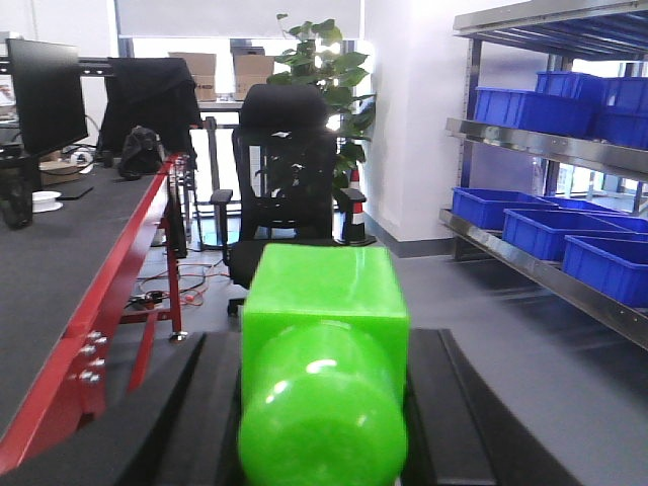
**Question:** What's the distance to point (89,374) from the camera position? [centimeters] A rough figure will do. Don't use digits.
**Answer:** Seventy-six centimetres.

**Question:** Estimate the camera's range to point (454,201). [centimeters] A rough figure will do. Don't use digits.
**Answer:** Two hundred seventy-seven centimetres.

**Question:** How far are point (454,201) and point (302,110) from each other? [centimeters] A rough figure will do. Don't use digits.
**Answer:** One hundred six centimetres.

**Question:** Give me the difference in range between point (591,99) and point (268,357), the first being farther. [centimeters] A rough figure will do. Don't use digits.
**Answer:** Two hundred thirty-two centimetres.

